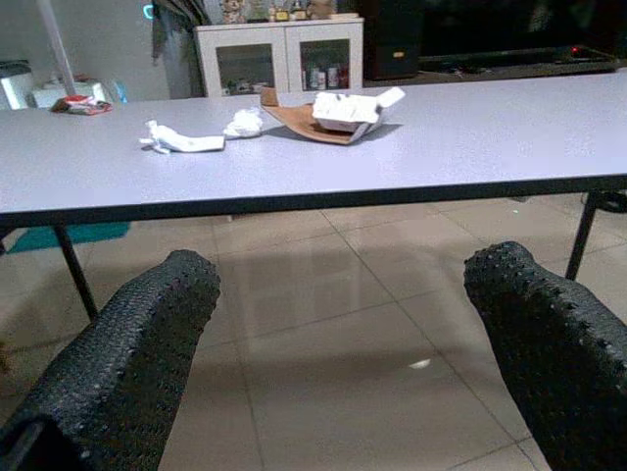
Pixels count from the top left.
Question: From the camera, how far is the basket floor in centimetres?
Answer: not found

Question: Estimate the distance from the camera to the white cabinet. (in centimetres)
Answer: about 151.9 centimetres

